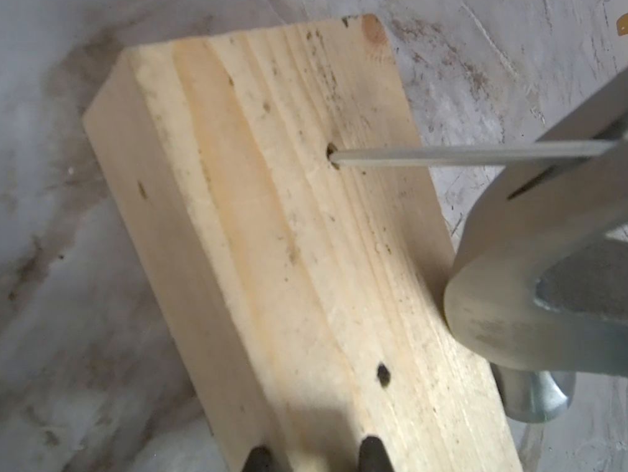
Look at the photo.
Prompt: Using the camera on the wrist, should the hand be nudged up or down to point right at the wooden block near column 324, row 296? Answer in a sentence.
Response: In the gripper's camera frame, the direction toward the wooden block near column 324, row 296 is up.

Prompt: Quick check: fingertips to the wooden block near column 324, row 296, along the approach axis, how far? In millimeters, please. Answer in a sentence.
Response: Along the tool axis, the wooden block near column 324, row 296 sits beyond the tool tip by 16 mm.

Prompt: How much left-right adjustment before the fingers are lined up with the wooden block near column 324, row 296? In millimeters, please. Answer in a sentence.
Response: The side offset from the fingertips to the wooden block near column 324, row 296 works out to 6 mm to the right.

